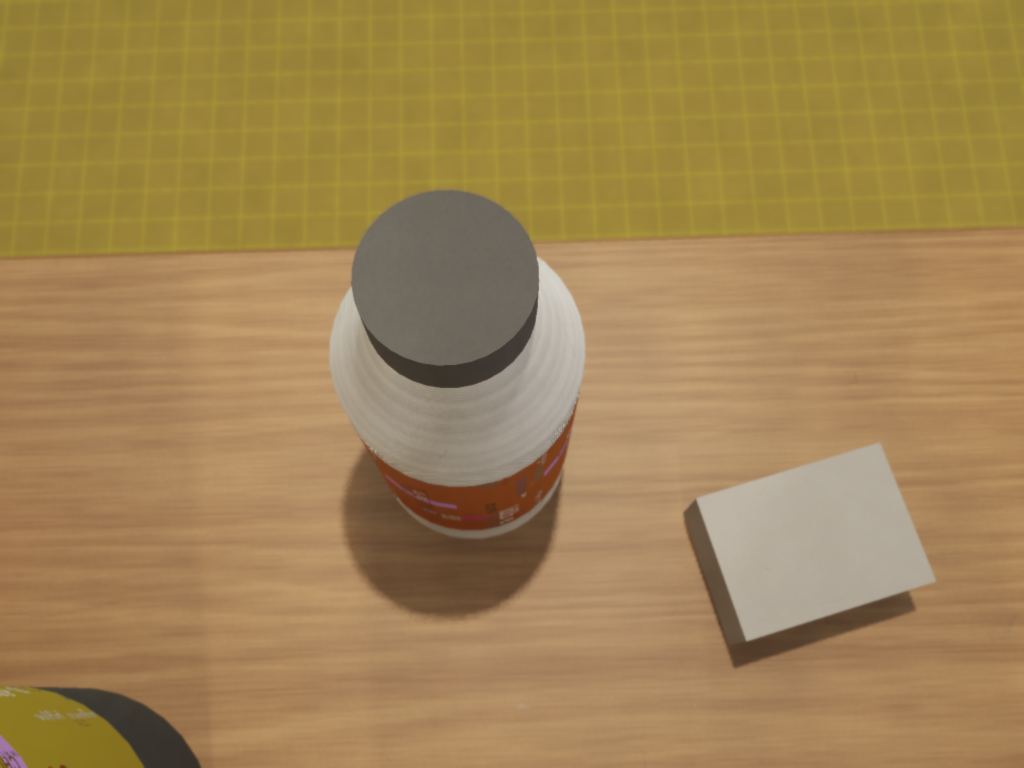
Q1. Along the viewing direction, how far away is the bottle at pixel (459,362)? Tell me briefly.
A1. The bottle at pixel (459,362) appears at a camera distance of 16.9 centimetres.

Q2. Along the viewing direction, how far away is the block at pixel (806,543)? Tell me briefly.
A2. The block at pixel (806,543) appears at a camera distance of 26.3 centimetres.

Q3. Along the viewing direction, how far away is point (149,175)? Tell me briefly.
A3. Point (149,175) appears at a camera distance of 117.9 centimetres.

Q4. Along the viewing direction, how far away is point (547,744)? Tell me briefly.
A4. Point (547,744) appears at a camera distance of 27.1 centimetres.

